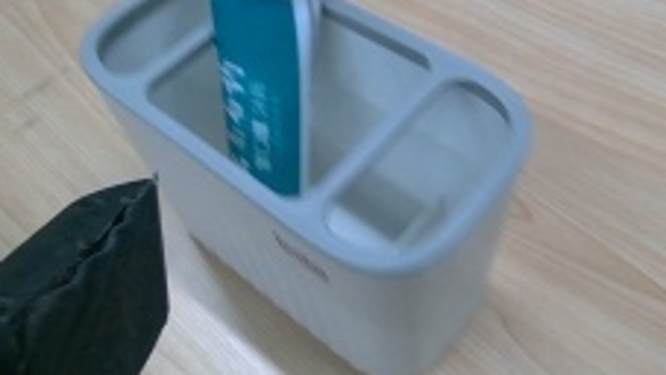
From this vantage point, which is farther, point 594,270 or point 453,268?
point 594,270

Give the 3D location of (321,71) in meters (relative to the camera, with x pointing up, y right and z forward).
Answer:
(0.044, -0.004, 0.242)

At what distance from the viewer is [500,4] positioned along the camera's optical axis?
0.372m

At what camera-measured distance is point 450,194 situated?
0.787 ft

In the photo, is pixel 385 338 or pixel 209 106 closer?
pixel 385 338

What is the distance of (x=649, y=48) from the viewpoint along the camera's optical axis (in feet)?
1.118

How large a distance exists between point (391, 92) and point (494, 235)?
61mm

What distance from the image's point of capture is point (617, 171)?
30.1 centimetres

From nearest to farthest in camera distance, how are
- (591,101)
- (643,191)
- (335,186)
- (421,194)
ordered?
(335,186) < (421,194) < (643,191) < (591,101)

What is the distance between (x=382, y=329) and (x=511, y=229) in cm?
11.5

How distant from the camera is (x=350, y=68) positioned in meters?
0.231

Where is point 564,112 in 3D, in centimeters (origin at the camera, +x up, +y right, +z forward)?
(3.9, 12.0, 32.3)

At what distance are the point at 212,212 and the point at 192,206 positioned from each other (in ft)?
0.067

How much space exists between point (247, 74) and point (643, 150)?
8.07 inches

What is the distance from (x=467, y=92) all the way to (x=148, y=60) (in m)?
0.125

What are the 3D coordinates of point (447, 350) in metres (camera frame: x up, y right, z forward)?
(-0.067, 0.048, 0.263)

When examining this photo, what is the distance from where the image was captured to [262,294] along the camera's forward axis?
28.7 cm

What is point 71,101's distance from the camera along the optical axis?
0.365 metres

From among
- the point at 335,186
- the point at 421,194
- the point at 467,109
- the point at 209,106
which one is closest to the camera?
the point at 335,186

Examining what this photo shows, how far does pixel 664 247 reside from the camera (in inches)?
10.89

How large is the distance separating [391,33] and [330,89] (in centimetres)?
4.2

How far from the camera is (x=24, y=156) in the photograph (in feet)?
1.136

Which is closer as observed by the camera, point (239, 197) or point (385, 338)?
point (239, 197)
